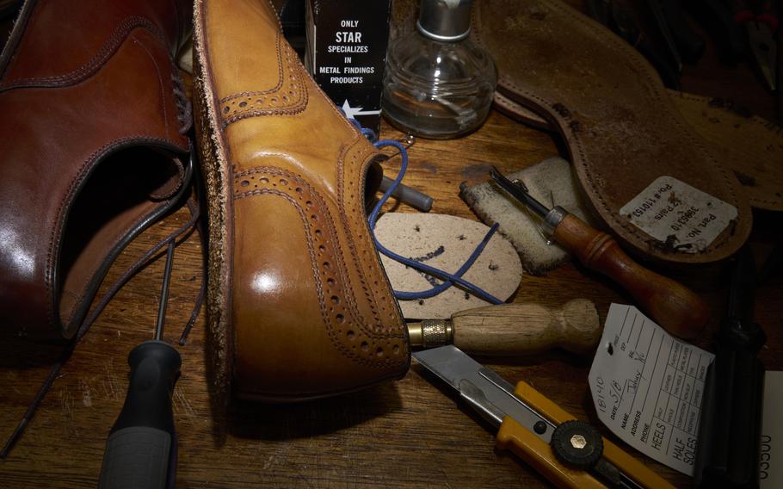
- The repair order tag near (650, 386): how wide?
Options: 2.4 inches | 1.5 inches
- 2.4 inches
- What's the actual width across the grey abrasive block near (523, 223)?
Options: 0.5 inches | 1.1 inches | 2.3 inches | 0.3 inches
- 2.3 inches
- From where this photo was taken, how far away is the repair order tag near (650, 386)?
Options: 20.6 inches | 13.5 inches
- 20.6 inches
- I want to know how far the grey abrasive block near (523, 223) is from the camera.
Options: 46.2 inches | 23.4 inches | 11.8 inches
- 23.4 inches
